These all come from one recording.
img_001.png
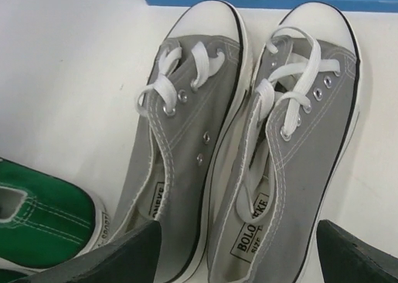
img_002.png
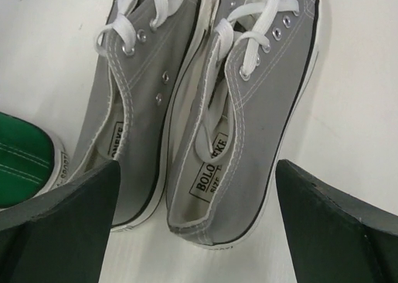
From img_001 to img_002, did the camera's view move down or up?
down

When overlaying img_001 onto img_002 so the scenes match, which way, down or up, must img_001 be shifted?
up

